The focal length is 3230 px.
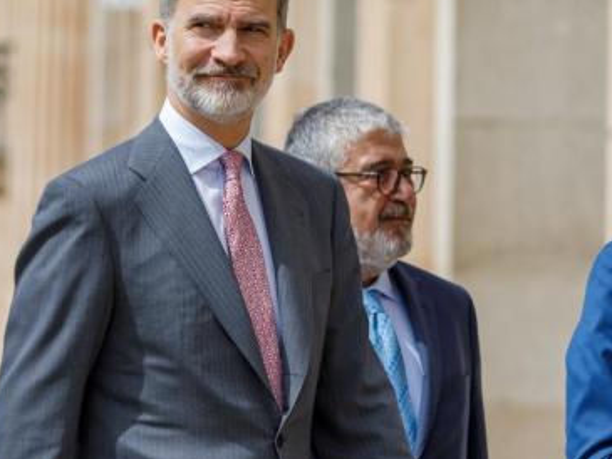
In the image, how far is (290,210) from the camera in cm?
633

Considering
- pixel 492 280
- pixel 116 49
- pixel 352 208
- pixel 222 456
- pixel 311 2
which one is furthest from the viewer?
pixel 116 49

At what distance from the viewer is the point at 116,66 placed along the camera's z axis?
32.7m

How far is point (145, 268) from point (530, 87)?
35.0 ft

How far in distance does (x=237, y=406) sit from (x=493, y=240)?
414 inches

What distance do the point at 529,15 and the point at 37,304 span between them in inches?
428

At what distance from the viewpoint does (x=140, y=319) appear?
604cm

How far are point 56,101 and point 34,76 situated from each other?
62cm

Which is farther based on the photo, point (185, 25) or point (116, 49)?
point (116, 49)

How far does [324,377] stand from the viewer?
6.39 meters

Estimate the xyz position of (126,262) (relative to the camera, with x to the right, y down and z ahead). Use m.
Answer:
(-0.34, 0.06, 6.07)

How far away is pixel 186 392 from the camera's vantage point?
19.7 feet

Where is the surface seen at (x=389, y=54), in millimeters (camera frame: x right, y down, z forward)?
(457, -956, 17619)

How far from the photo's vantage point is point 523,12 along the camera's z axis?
16.7 metres

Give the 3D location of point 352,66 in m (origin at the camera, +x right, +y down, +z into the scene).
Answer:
(0.32, -1.13, 22.28)

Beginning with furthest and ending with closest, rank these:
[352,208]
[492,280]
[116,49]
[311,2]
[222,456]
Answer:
[116,49] → [311,2] → [492,280] → [352,208] → [222,456]

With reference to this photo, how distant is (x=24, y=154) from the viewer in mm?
36238

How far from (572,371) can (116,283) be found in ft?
3.50

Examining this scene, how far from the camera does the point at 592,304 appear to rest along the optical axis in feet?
21.8

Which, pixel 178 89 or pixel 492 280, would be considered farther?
pixel 492 280

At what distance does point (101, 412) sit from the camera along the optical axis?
6.01m

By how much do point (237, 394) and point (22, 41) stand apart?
1226 inches

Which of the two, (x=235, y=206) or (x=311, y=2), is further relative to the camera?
(x=311, y=2)
